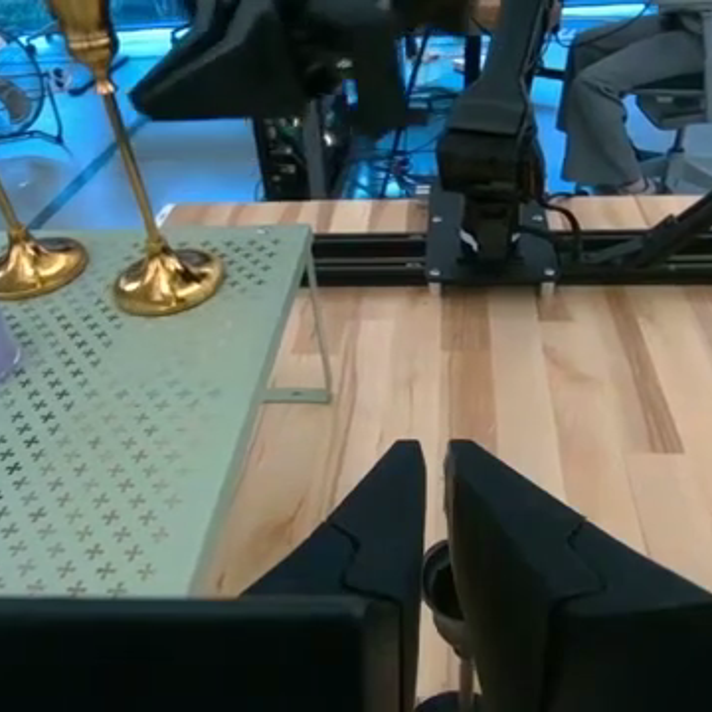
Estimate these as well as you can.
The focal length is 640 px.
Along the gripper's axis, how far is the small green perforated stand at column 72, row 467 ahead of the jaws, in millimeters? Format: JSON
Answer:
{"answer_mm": 156}
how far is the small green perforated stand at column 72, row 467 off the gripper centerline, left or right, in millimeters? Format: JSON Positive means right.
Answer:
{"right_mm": -148}
